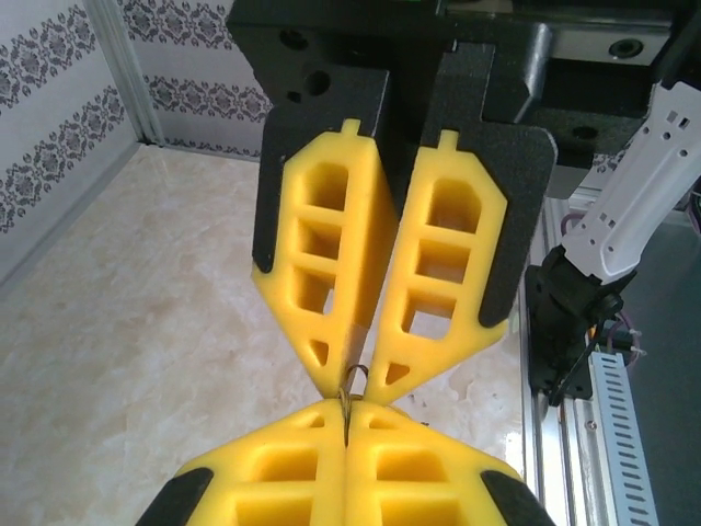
Operator: What depth does the camera see the point at <73, 64> at? [millimetres]
Robot: 694 millimetres
Operator: Let me know the depth of the point at <78, 306>. [millimetres]
Robot: 591 millimetres
Operator: distance from camera to the point at <420, 64>? [millimetres]
Robot: 95 millimetres
